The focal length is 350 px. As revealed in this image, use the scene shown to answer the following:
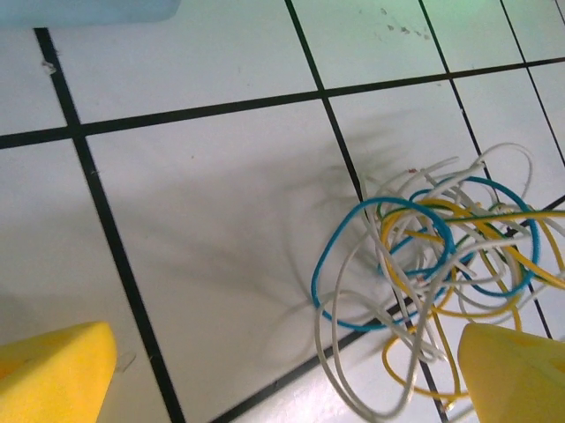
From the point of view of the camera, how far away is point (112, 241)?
4.12 inches

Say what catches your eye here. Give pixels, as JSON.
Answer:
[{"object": "cables", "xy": [441, 265]}]

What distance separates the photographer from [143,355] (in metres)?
0.103

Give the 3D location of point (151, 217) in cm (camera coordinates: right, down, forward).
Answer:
(-4.1, 0.1, 11.1)

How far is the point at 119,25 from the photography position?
4.63 inches

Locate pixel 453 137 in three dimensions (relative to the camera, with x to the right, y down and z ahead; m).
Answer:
(0.097, -0.043, 0.195)

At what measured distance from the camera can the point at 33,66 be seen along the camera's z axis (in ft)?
0.339

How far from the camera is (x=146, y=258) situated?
0.108m

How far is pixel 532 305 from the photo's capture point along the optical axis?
0.200 m

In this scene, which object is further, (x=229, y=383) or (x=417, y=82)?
(x=417, y=82)

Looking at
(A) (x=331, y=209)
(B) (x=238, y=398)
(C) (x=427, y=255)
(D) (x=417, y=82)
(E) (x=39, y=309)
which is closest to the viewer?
(E) (x=39, y=309)

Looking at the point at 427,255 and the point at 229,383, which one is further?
the point at 427,255

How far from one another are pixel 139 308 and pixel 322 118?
0.105 metres

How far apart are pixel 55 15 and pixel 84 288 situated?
3.13 inches

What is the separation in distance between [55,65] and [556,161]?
0.998ft

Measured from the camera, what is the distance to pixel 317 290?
0.441 feet

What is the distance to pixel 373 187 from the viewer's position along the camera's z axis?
0.522 feet

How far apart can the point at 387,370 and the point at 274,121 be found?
11.1 centimetres
